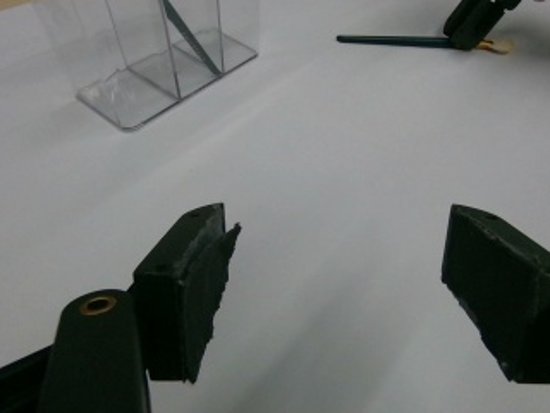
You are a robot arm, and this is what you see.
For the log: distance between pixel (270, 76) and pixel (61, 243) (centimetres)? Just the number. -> 17.9
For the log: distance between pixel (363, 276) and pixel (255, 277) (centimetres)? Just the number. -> 5.5
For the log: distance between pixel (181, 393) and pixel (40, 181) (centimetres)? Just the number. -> 14.3
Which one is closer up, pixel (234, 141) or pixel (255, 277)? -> pixel (255, 277)
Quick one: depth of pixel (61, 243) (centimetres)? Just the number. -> 19.3
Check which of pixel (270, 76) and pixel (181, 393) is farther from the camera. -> pixel (270, 76)
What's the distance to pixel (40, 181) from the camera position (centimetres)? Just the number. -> 21.6
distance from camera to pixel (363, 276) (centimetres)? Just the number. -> 18.7
